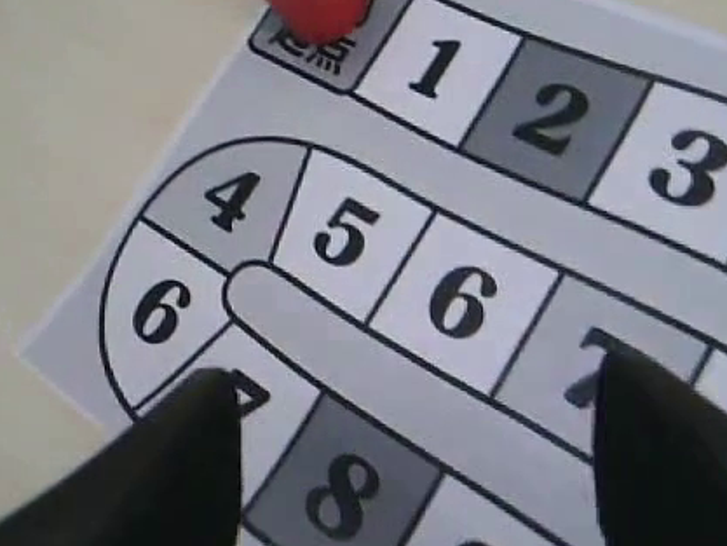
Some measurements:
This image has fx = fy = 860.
> Okay, the spot at (300,6) versus the spot at (147,534): which one's closer to the camera? Answer in a sentence.
From the camera's viewpoint, the closer of the spot at (300,6) and the spot at (147,534) is the spot at (147,534).
> Where along the depth axis is the spot at (693,122), counting from the camera? Answer in a sentence.
The range from the camera to the spot at (693,122) is 10.3 inches.
> At what distance from the camera does the spot at (436,14) appear? Answer in a sentence.
The range from the camera to the spot at (436,14) is 12.0 inches.
